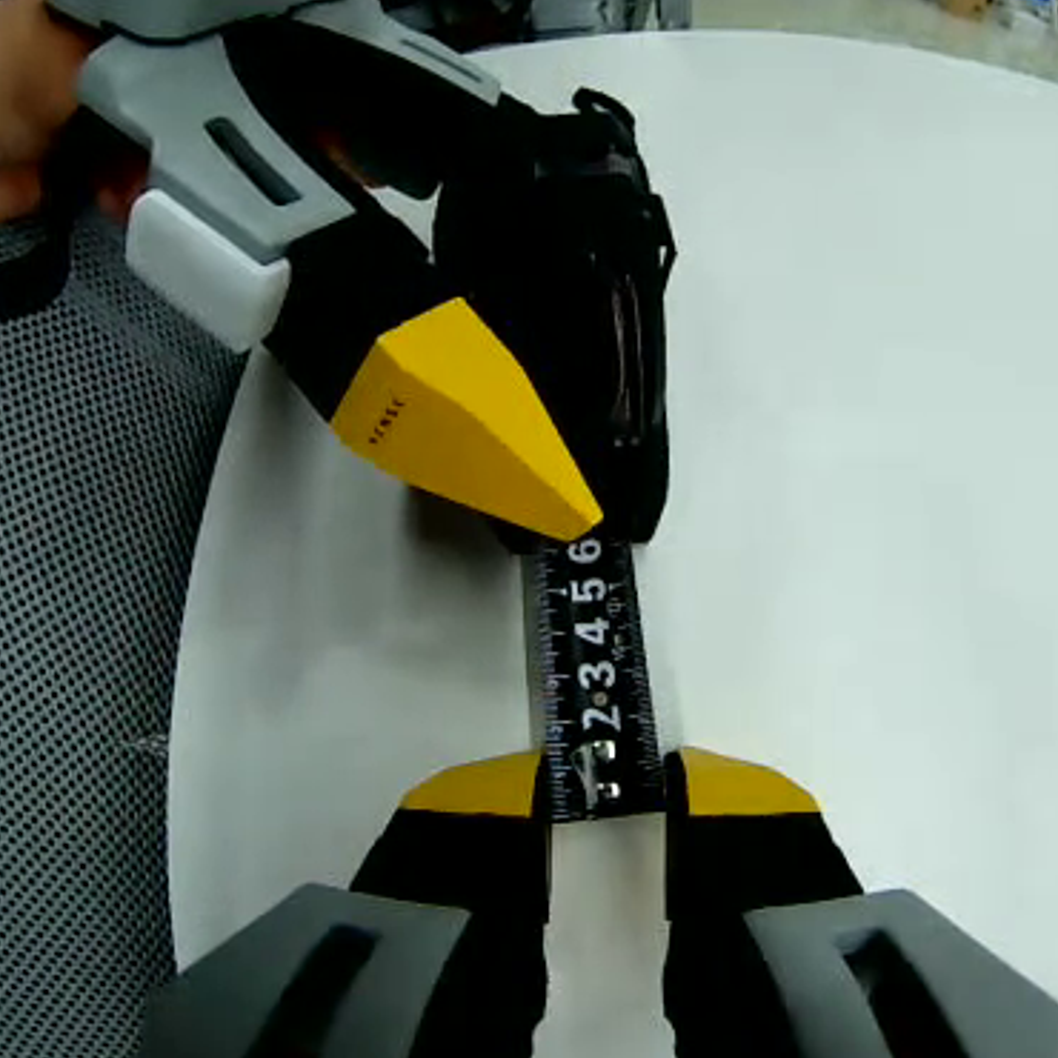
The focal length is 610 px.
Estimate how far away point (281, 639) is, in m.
0.14
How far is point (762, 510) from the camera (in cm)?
16.1
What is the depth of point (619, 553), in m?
0.14
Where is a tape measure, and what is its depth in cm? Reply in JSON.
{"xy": [599, 742], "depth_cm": 10.8}
